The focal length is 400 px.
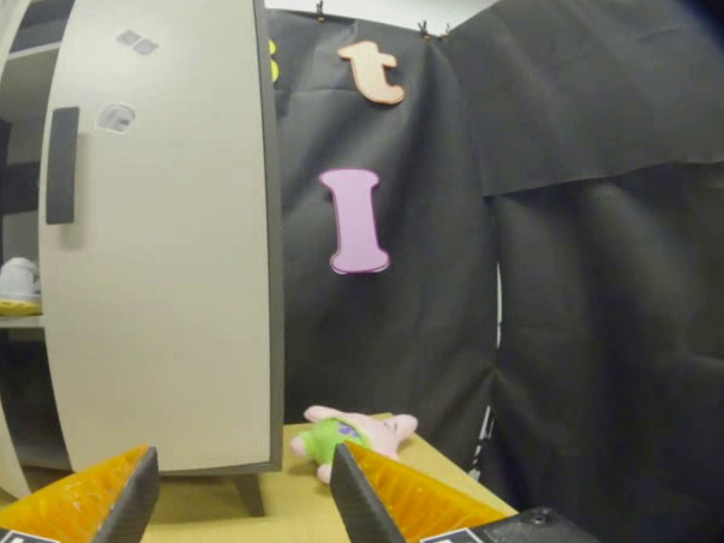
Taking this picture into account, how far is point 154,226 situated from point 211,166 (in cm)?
9.7

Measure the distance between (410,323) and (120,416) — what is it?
32.57 inches

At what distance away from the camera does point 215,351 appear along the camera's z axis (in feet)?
1.247

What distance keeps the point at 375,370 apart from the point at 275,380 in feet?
2.180

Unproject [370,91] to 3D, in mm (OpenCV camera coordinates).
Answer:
(67, -601, 1047)

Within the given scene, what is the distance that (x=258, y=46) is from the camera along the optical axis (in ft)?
1.313

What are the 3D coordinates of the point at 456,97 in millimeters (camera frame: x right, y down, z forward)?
(357, -632, 1130)

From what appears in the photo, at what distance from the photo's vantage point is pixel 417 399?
42.46 inches

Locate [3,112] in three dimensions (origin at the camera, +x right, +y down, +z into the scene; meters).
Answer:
(-0.678, -0.414, 0.466)

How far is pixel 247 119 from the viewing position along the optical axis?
395 mm

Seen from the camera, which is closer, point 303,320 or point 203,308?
point 203,308

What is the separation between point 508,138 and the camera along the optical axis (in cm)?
99.4

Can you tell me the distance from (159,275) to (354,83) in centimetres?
95.8

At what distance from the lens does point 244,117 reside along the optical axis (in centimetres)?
39.4

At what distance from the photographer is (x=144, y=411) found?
34.6cm

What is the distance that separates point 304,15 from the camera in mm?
1014

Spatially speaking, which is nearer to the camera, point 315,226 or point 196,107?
point 196,107

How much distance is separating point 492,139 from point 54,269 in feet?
3.702

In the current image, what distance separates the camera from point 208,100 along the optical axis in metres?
0.376

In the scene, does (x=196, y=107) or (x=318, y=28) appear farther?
(x=318, y=28)

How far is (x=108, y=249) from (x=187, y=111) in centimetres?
19.8
